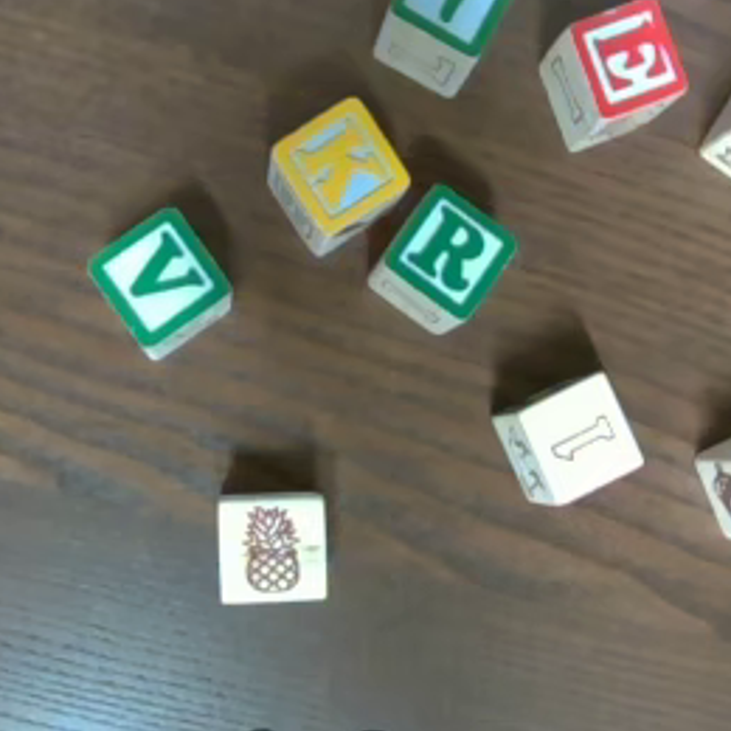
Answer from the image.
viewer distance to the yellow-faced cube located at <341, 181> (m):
0.258
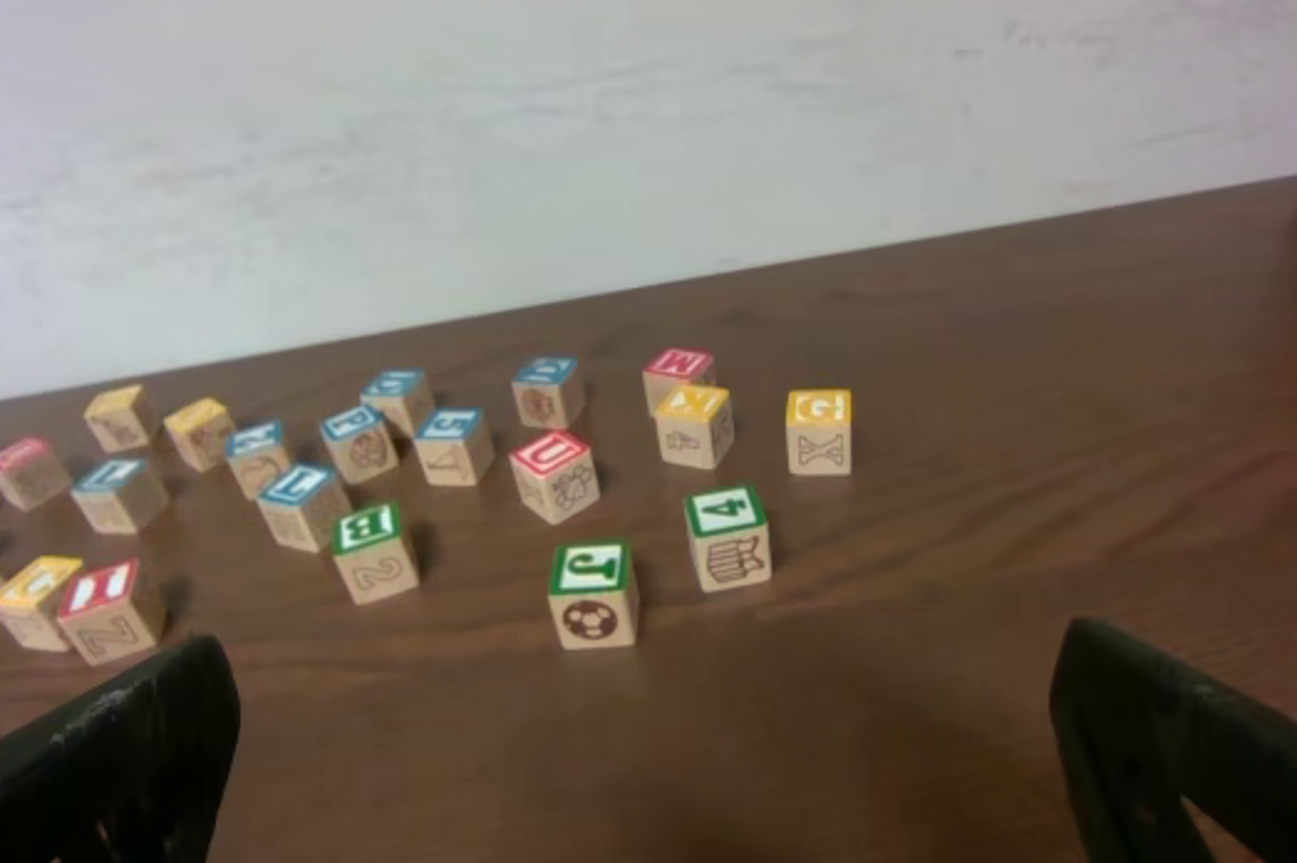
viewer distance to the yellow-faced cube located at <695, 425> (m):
0.398
